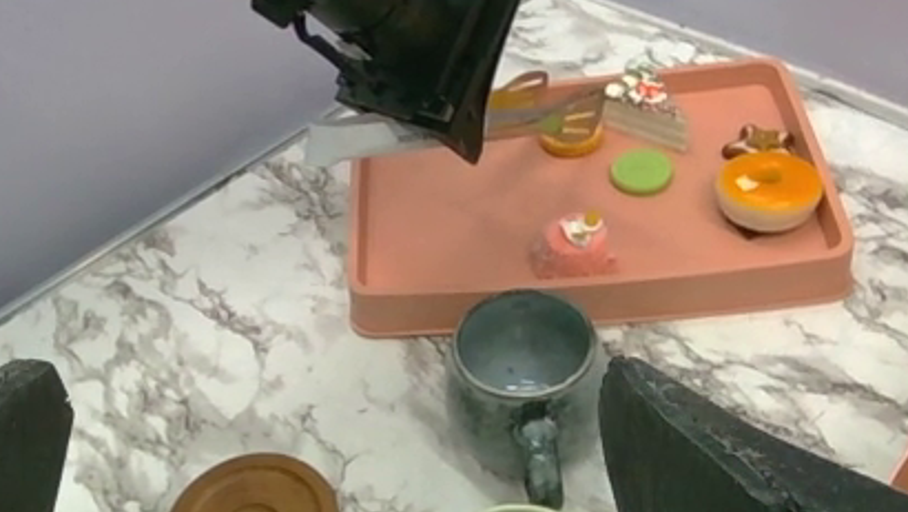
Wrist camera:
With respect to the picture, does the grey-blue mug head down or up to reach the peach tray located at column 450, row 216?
up
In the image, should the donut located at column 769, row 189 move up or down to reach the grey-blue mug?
down
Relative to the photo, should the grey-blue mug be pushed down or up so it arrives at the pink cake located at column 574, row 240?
up
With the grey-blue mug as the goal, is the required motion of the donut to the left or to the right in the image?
left
